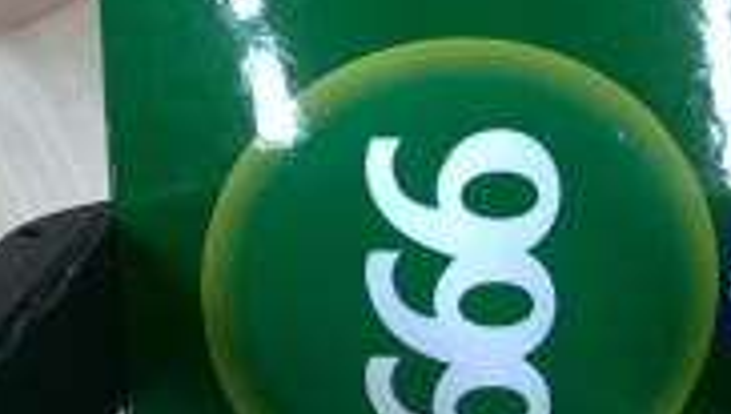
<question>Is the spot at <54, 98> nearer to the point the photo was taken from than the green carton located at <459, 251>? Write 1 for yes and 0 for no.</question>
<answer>0</answer>
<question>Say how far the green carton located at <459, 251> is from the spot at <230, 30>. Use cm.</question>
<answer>Around 3.2 cm, point to point.</answer>
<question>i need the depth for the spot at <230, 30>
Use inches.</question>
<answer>Somewhere near 3.4 in.</answer>
